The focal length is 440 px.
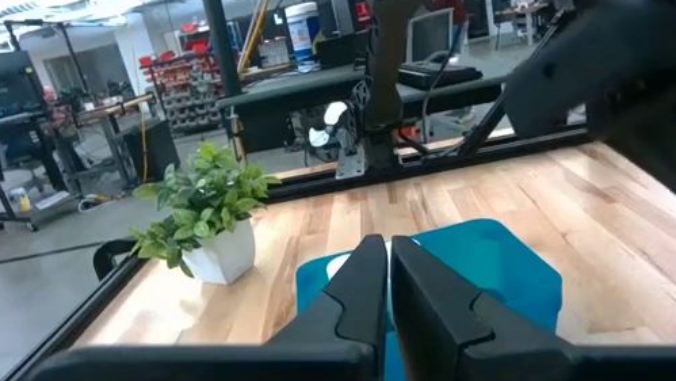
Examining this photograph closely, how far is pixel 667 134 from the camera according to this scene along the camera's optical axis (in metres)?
0.170

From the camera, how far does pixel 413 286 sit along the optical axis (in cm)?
8.0

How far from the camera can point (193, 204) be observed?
45.4 centimetres

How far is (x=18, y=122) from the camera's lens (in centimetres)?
307.8

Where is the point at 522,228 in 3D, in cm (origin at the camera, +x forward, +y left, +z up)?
(45.9, -19.4, -4.0)

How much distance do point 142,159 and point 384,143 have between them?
3.139 m

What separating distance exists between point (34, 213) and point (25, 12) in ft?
5.992

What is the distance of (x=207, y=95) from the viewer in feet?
11.762

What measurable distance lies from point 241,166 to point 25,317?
6.960 ft

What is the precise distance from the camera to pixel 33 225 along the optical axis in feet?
10.432

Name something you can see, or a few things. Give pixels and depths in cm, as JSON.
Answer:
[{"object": "basket", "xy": [480, 270], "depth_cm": 36.9}]

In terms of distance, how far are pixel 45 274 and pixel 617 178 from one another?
2.756m

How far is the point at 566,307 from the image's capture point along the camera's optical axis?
33.9 centimetres

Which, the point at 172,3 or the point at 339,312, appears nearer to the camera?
the point at 339,312

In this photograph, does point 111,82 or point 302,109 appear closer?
point 302,109

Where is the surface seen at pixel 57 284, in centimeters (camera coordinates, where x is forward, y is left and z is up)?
(228.4, 143.9, -47.9)

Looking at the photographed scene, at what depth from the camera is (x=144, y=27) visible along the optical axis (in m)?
3.923

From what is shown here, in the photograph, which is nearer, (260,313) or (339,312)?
(339,312)
